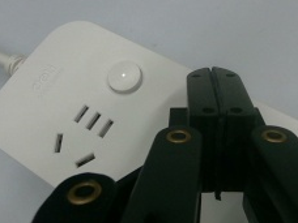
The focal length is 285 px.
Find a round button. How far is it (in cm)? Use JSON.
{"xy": [126, 77], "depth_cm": 11.9}
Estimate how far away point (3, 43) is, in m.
0.172
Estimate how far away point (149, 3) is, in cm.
17.5
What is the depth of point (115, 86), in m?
0.118
